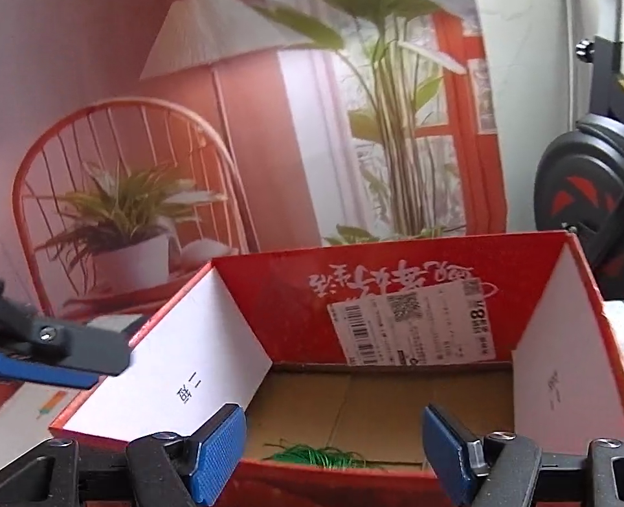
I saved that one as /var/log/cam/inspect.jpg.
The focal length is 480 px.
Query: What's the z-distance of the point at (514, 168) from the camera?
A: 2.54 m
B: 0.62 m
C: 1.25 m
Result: C: 1.25 m
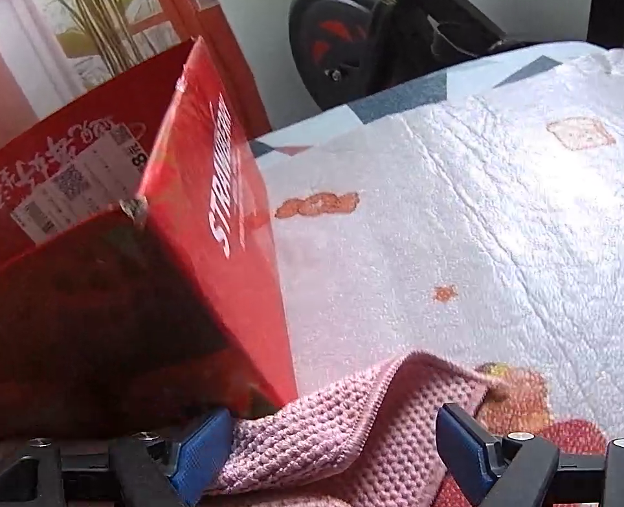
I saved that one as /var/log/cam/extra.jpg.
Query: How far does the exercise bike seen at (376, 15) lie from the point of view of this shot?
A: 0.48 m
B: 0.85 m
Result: B: 0.85 m
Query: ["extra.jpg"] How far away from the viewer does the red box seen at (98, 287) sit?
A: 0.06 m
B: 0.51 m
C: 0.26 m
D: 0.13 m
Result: D: 0.13 m
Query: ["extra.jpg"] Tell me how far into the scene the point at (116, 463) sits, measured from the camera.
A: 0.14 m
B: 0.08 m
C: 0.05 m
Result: B: 0.08 m
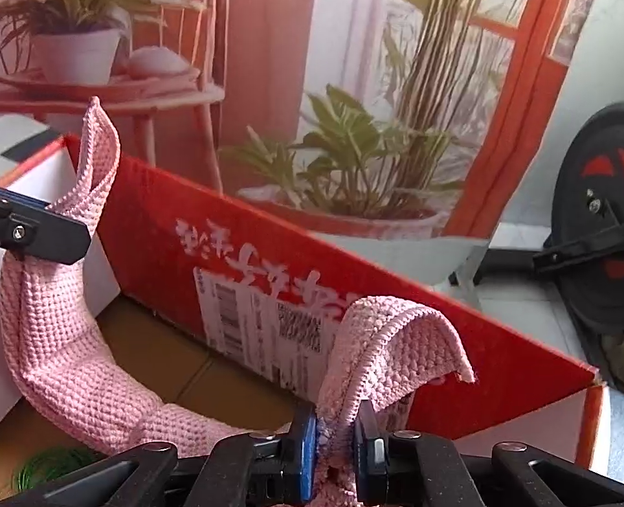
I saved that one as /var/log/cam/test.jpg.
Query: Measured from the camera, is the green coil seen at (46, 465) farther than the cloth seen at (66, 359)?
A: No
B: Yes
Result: B: Yes
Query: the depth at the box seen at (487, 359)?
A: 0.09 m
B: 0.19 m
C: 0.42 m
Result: B: 0.19 m
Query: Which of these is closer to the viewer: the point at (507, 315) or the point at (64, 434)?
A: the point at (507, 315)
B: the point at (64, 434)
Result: B: the point at (64, 434)
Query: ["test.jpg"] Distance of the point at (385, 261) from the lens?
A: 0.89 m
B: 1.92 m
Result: A: 0.89 m
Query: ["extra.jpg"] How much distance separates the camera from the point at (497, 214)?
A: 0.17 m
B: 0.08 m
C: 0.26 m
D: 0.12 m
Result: C: 0.26 m
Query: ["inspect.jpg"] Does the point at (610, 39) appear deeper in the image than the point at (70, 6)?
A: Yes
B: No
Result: A: Yes
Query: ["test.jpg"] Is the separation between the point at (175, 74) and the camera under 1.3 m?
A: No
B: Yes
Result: B: Yes
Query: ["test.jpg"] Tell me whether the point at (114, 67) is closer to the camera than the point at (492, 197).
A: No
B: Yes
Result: B: Yes
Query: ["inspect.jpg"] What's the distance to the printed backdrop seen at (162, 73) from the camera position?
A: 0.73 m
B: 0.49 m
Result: A: 0.73 m
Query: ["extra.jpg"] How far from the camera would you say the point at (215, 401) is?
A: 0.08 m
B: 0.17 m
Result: B: 0.17 m
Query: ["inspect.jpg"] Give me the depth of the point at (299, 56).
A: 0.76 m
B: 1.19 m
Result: A: 0.76 m
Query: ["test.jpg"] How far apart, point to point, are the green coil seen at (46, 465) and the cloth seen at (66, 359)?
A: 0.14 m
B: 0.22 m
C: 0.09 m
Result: C: 0.09 m
